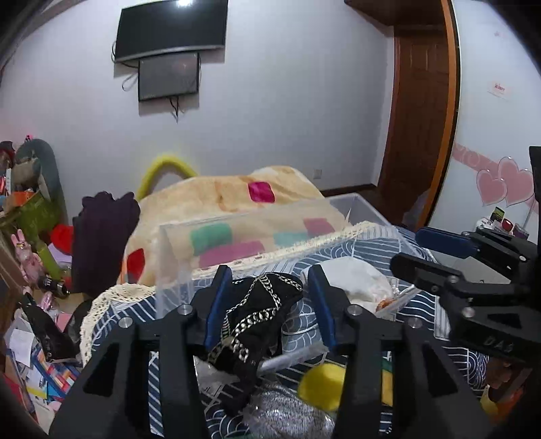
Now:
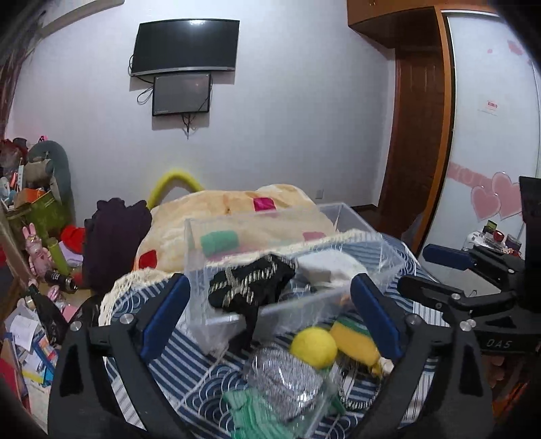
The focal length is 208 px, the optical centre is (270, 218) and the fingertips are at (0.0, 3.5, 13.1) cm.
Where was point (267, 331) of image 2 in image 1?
[270, 373]
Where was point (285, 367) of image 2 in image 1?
[293, 418]
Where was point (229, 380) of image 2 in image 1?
[228, 422]
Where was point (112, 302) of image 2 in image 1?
[91, 327]
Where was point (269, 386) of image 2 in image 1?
[275, 438]
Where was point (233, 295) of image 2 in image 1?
[221, 350]
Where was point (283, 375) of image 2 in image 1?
[291, 427]
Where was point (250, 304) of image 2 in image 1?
[245, 361]
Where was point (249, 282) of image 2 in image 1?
[242, 330]
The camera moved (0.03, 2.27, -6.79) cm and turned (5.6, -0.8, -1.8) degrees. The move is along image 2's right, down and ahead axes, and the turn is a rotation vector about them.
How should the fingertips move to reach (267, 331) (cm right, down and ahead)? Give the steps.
Same point in image 1: (270, 373)
Lens distortion: too large to triangulate
Depth by eye ~ 19.5 cm
Right of the camera ~ -0.4 cm
Down from the camera ~ 11.8 cm
Offset = (right, down, depth) - fingertips = (-0.4, 11.8, 19.5) - (0.0, 3.5, 13.1) = (-0.4, 8.3, 6.4) cm
Between the fingers? no
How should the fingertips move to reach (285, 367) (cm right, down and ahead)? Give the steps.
Same point in image 1: (293, 418)
Lens distortion: too large to triangulate
Depth by eye ~ 15.3 cm
Right of the camera ~ 1.3 cm
Down from the camera ~ 13.5 cm
Offset = (right, down, depth) - fingertips = (1.3, 13.5, 15.3) - (0.0, 3.5, 13.1) = (1.3, 10.0, 2.2) cm
Between the fingers? no
